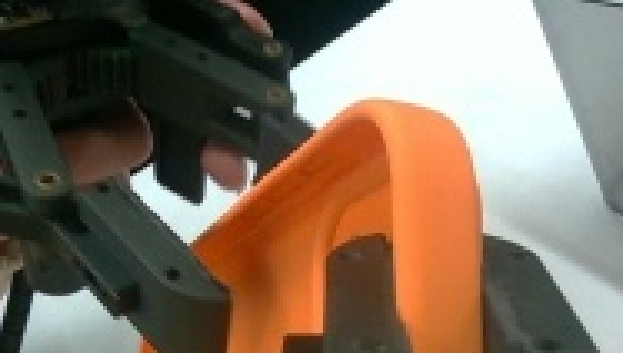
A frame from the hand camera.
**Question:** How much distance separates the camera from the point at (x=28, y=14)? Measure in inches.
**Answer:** 7.2 in

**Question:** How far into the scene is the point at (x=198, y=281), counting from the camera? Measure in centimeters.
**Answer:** 15.1 cm

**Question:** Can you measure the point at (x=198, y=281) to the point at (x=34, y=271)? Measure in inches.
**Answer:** 4.6 in

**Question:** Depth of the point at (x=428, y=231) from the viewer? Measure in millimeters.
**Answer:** 83 mm

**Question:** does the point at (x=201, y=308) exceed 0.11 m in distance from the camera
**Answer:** yes

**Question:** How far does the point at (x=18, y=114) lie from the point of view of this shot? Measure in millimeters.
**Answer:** 171 mm

